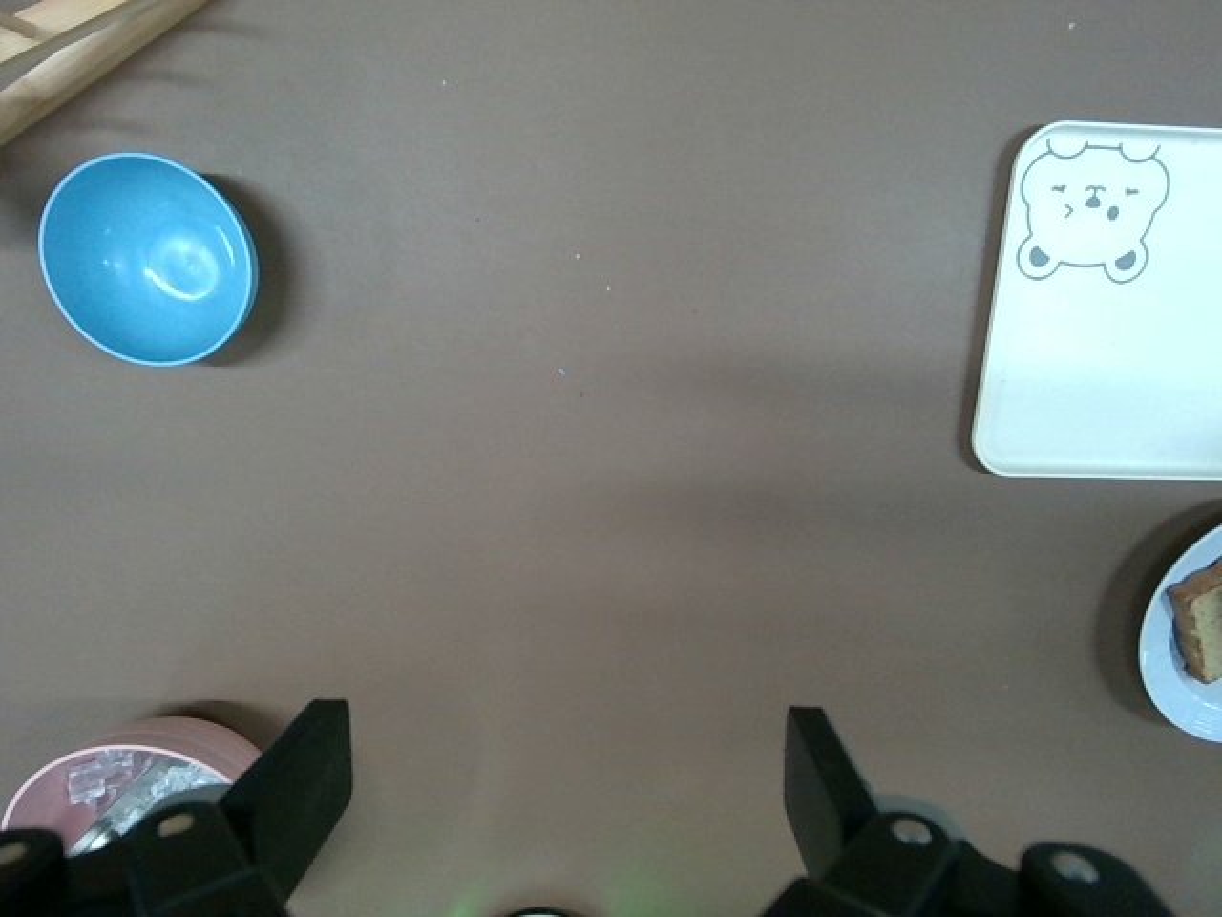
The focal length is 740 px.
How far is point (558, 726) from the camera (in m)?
0.636
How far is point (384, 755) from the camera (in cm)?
63.3
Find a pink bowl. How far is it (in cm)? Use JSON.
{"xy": [201, 744], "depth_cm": 55.7}
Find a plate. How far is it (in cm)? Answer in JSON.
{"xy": [1190, 702], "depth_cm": 63.3}
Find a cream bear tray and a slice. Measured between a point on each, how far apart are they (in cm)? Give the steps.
Cream bear tray: pixel (1100, 381), depth ≈ 58.7 cm
Slice: pixel (1194, 597), depth ≈ 58.6 cm
Offset in the image plane ≈ 18.8 cm
Depth offset = 58.7 - 58.6 = 0.1 cm
Distance = √(offset in the image plane² + depth offset²) = √(18.8² + 0.1²) = 18.8 cm
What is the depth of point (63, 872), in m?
0.102
